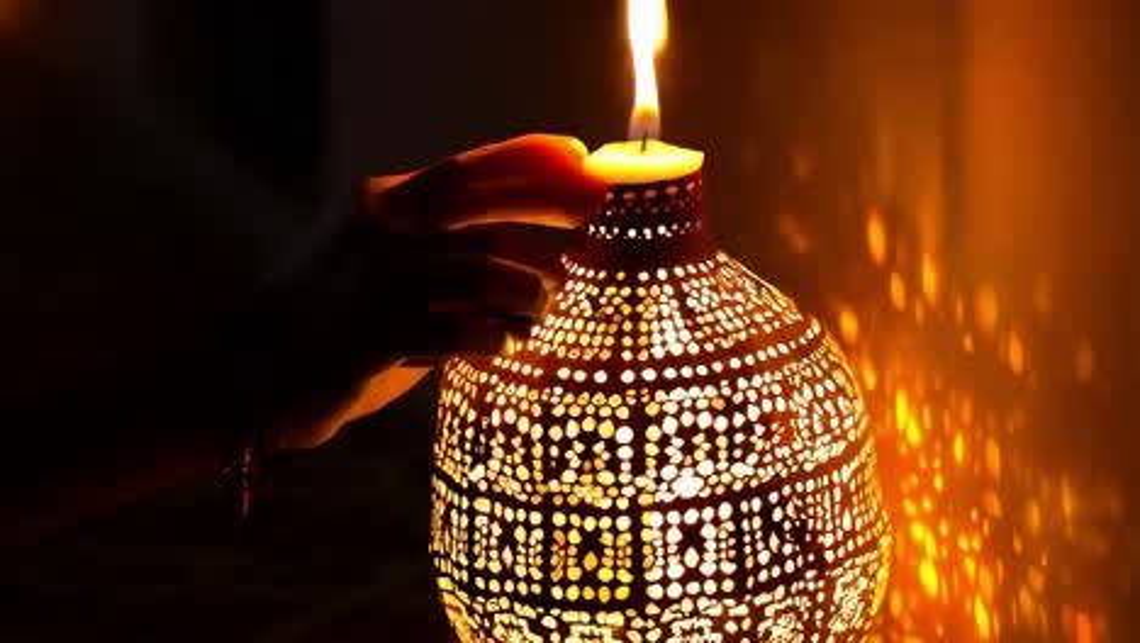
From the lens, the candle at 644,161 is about 43 inches away.
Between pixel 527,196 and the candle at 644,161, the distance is 2 inches.
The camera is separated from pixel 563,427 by 42 inches.
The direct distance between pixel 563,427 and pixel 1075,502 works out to 8 inches.
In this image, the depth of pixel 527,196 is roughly 42 inches.
